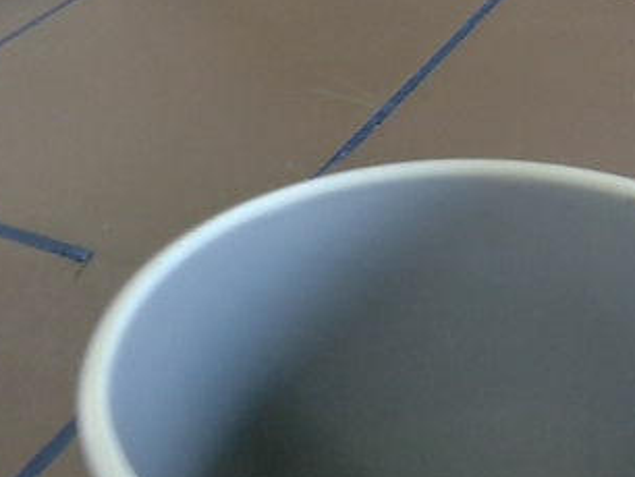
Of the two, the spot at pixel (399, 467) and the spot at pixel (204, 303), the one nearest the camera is the spot at pixel (204, 303).
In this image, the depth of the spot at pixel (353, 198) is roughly 13.9 cm.
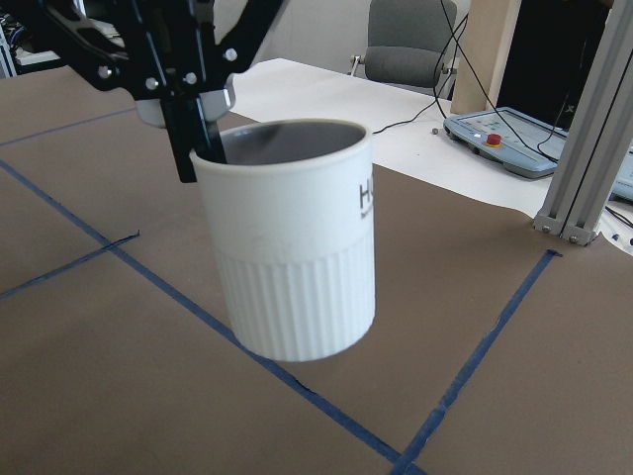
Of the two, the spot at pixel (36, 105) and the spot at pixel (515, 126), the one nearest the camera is the spot at pixel (36, 105).
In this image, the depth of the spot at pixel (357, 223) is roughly 25.0 cm.
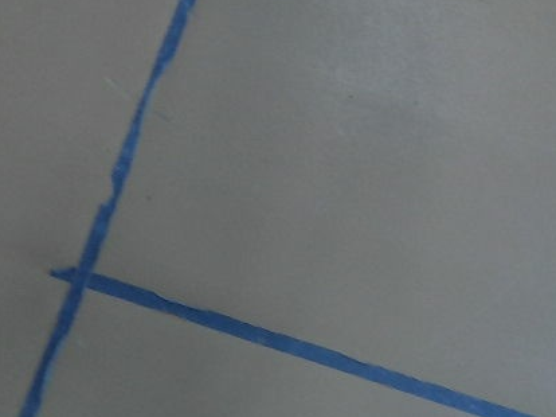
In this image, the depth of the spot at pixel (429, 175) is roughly 38.3 cm.
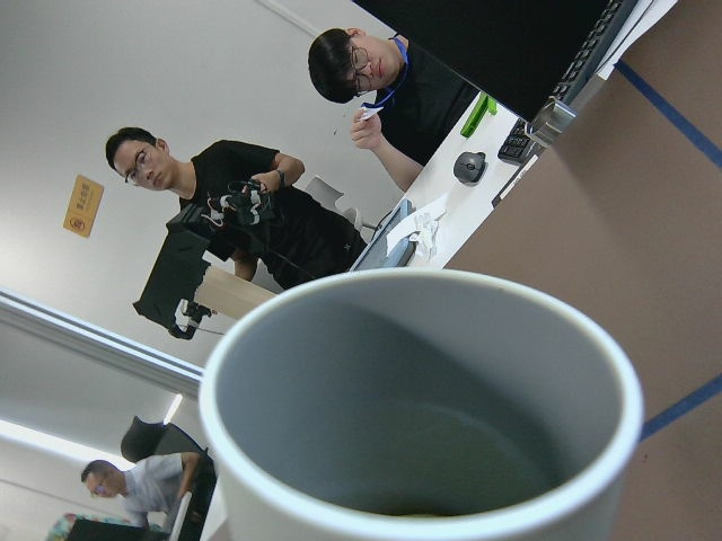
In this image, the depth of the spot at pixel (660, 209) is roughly 44.1 cm.
